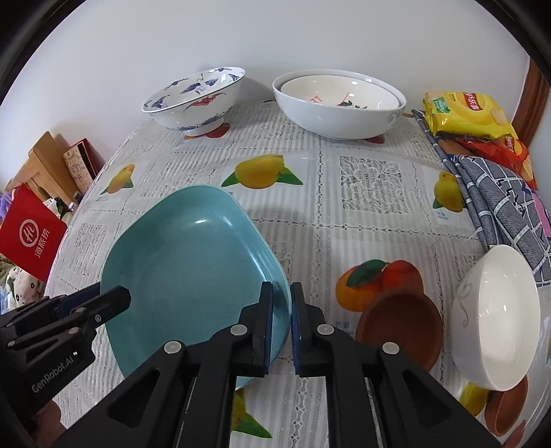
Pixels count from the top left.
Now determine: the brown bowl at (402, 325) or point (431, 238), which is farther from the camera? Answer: point (431, 238)
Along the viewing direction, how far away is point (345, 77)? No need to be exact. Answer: 29 cm
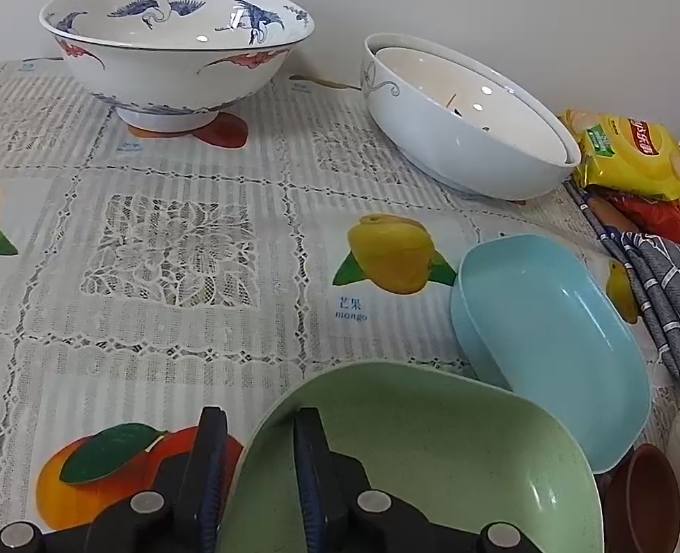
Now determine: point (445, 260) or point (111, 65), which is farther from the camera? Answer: point (445, 260)
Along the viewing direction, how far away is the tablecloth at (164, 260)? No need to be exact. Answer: 19 cm
